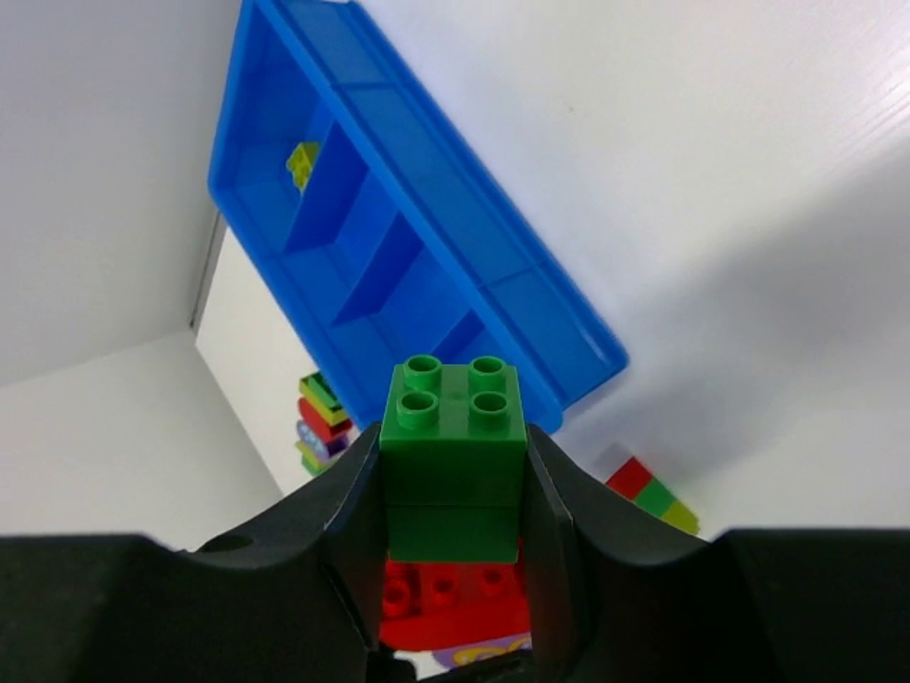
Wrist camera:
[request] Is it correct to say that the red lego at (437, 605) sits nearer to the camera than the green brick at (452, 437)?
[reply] no
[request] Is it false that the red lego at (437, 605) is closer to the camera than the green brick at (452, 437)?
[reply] yes
